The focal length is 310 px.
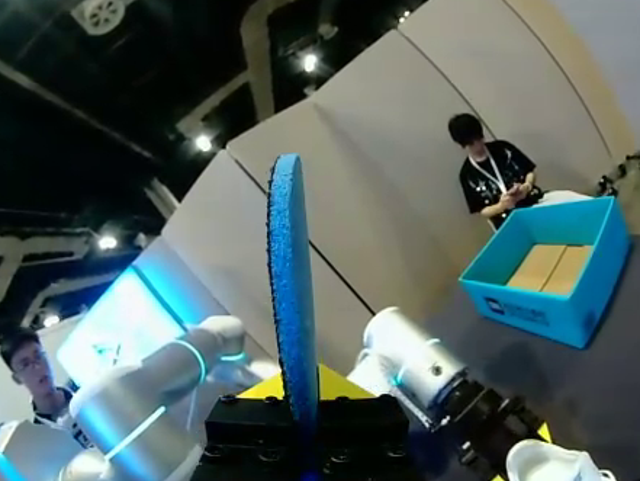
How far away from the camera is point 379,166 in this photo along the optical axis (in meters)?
1.945

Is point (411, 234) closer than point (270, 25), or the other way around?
point (411, 234)

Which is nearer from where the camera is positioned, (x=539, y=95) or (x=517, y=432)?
(x=517, y=432)

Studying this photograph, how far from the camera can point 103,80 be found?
2.939m

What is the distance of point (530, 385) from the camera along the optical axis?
1.459ft

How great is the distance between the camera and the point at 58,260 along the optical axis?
4.689 m

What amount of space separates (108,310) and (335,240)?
1565 millimetres

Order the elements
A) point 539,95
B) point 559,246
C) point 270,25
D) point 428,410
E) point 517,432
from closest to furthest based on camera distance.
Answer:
point 517,432 < point 428,410 < point 559,246 < point 539,95 < point 270,25

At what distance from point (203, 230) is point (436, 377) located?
169.1cm

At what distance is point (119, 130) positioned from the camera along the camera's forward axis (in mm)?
3904

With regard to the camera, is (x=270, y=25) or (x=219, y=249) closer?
(x=219, y=249)

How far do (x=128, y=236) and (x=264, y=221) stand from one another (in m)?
5.405

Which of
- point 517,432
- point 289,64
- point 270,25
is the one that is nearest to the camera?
point 517,432

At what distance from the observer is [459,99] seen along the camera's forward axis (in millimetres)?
1760

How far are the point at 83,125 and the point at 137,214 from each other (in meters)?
2.811

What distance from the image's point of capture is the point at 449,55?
1.667 metres

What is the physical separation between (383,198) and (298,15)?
170.61 inches

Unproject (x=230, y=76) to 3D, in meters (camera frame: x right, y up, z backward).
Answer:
(-1.555, 2.918, -4.688)

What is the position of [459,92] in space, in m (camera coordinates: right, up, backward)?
(0.944, 1.006, -1.743)

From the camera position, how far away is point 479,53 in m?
1.580

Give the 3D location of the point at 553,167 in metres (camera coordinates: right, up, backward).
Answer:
(1.688, 0.543, -1.690)

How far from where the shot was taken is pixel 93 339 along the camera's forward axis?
1593 millimetres

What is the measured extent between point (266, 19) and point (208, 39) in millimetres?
1009
